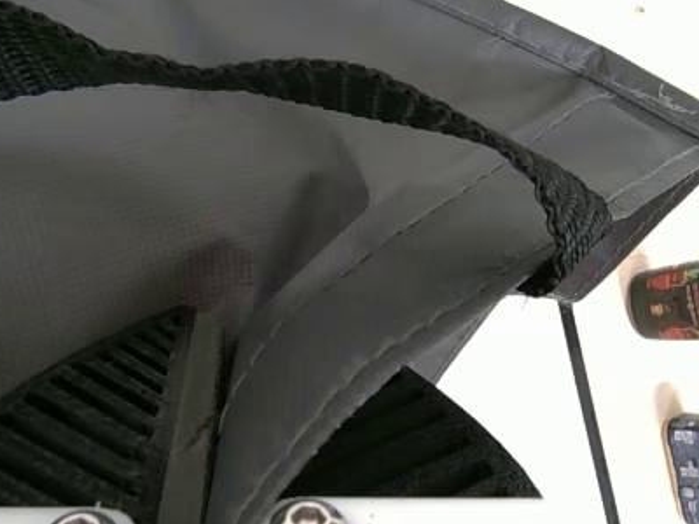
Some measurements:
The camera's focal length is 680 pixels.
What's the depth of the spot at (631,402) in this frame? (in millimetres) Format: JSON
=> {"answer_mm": 595}
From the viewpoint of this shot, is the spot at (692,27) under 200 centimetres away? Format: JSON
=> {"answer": true}
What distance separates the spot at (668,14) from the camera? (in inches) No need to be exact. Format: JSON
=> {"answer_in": 29}
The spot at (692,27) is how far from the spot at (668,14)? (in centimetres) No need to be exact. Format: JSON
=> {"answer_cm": 3}
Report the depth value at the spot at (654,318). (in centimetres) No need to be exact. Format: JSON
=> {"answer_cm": 60}
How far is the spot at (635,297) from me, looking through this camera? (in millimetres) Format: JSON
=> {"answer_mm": 618}
